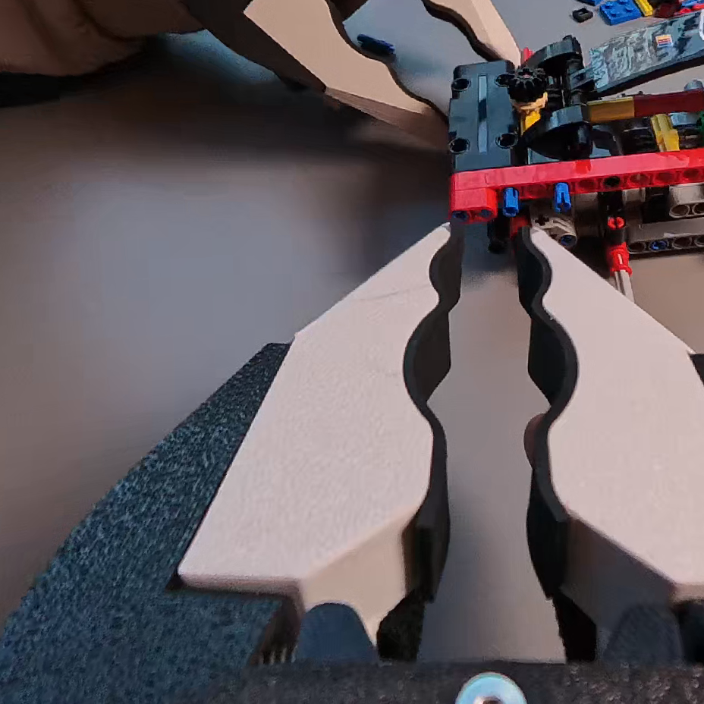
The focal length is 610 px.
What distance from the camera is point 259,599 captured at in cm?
6.9

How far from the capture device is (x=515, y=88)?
0.18 meters

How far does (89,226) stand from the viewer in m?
0.31

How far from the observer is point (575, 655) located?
15.5 cm

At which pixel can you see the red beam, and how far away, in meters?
(634, 170), 0.166 meters

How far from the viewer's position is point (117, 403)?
0.813ft

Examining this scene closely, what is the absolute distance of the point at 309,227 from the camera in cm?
26.4

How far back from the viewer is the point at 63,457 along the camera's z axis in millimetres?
243

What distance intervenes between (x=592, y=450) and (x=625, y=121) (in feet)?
0.54

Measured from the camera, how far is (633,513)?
0.07m

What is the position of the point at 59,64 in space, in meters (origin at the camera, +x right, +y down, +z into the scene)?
(-0.149, -0.157, 0.359)

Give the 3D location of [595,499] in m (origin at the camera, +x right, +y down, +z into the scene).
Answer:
(0.029, 0.017, 0.069)
